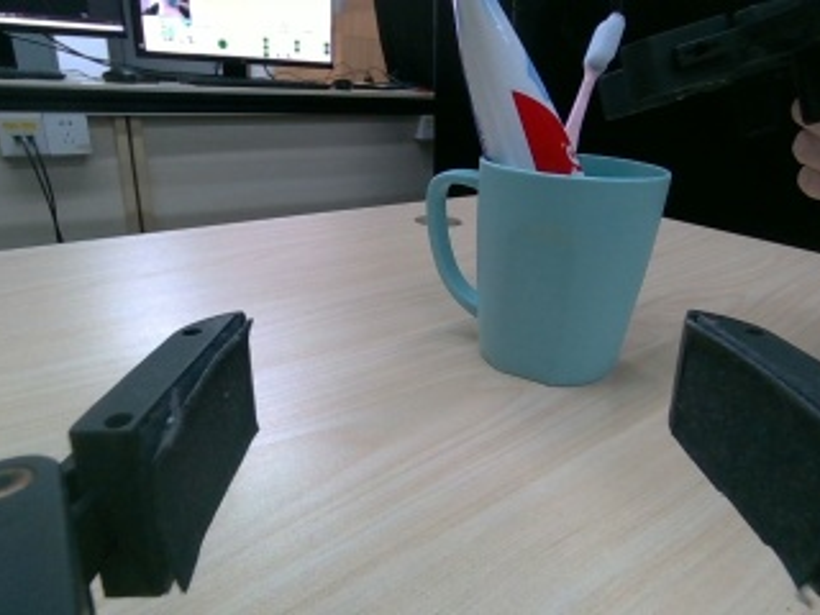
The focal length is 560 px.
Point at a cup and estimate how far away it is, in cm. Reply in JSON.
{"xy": [567, 226], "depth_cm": 23.9}
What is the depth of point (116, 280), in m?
0.37
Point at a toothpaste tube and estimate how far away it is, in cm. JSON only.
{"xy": [521, 131], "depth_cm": 25.3}
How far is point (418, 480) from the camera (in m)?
0.20
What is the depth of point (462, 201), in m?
0.66
